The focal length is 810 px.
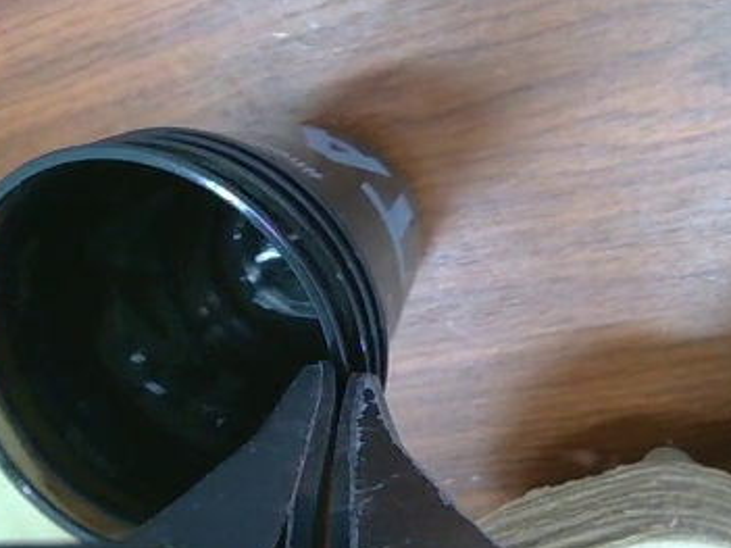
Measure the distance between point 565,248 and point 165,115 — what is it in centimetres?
13.5

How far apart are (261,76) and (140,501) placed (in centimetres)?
13.6

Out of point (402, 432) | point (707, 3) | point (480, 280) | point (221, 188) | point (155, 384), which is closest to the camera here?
point (221, 188)

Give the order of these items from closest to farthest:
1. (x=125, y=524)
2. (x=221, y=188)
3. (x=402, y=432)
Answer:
(x=221, y=188), (x=125, y=524), (x=402, y=432)

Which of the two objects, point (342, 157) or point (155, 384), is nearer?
point (155, 384)

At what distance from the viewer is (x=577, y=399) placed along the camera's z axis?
0.265 m

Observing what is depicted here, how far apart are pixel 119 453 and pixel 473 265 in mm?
126

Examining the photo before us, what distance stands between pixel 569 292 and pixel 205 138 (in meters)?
0.137

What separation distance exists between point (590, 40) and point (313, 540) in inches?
7.18

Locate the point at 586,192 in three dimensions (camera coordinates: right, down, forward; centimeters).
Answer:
(6.6, -2.4, 24.0)

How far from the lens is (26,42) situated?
0.266 m

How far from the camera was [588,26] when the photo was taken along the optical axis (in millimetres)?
223

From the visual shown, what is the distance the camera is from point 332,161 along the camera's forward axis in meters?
0.205

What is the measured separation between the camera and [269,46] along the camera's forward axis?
0.811 ft

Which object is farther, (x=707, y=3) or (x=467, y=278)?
(x=467, y=278)

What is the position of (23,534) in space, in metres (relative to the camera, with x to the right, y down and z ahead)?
(-0.135, 0.103, 0.325)

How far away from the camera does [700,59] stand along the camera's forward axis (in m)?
0.219

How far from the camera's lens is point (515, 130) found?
238mm

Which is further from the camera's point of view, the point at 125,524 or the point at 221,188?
the point at 125,524

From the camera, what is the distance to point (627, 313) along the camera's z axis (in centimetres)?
25.0

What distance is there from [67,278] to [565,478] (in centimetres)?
18.0

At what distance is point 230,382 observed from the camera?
7.87 inches

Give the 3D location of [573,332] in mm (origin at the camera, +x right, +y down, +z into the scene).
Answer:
(66, 18, 257)
